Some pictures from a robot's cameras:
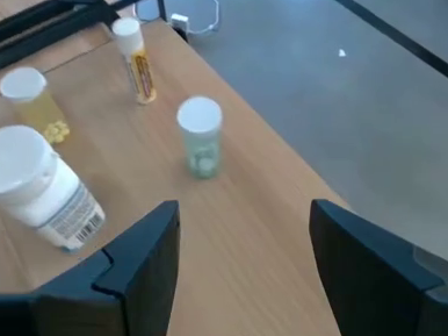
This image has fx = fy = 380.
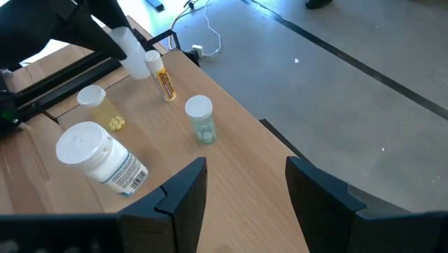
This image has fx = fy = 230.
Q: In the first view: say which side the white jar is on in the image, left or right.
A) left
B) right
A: A)
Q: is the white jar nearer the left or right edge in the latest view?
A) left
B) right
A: A)
